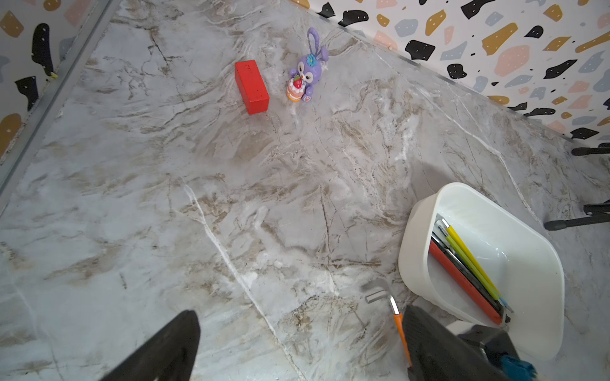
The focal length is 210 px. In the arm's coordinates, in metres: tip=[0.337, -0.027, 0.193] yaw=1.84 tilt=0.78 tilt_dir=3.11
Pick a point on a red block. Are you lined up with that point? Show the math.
Red block: at (251, 86)
Going straight down, the gripper lands at: (259, 282)
Error right in the image: about -0.026 m
Error up in the image: about 0.234 m
Image right, in the arm's axes = (cos(yaw), sin(yaw)) = (cos(1.84), sin(1.84)) = (-0.266, 0.964)
Image up, in the arm's axes = (-sin(yaw), cos(yaw)) = (-0.964, -0.266)
Move = error right * image right + error up * image up = -0.026 * (-0.266, 0.964) + 0.234 * (-0.964, -0.266) = (-0.219, -0.087) m
New position = tip + move = (0.337, -0.027) + (-0.219, -0.087) = (0.118, -0.114) m
Length of the move = sqrt((-0.219)^2 + (-0.087)^2) = 0.236 m
Lined up (within 0.02 m)? 0.236 >= 0.02, so no
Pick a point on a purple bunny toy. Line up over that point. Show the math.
Purple bunny toy: at (307, 69)
Going straight down, the gripper lands at: (259, 282)
Error right in the image: about 0.046 m
Error up in the image: about 0.260 m
Image right, in the arm's axes = (cos(yaw), sin(yaw)) = (cos(1.84), sin(1.84)) = (-0.266, 0.964)
Image up, in the arm's axes = (-sin(yaw), cos(yaw)) = (-0.964, -0.266)
Move = error right * image right + error up * image up = 0.046 * (-0.266, 0.964) + 0.260 * (-0.964, -0.266) = (-0.263, -0.025) m
New position = tip + move = (0.337, -0.027) + (-0.263, -0.025) = (0.074, -0.052) m
Length of the move = sqrt((-0.263)^2 + (-0.025)^2) = 0.264 m
Lined up before moving (within 0.02 m)? 0.264 >= 0.02, so no
